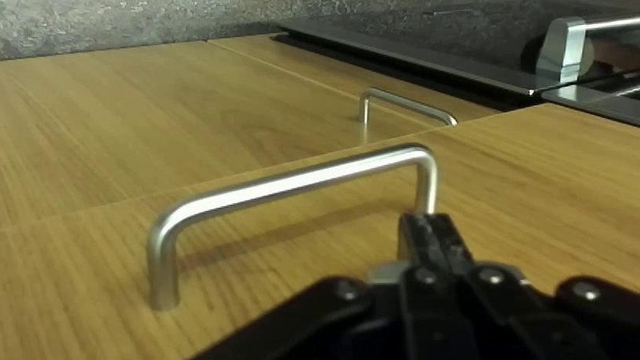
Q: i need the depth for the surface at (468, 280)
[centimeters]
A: Depth: 12.7 cm.
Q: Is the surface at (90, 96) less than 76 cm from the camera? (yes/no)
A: Yes.
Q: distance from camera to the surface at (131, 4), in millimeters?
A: Approximately 855 mm.
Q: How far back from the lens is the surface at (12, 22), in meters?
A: Roughly 0.782 m.
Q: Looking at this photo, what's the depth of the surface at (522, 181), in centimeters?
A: The depth is 29.9 cm.
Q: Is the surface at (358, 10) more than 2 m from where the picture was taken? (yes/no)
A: No.
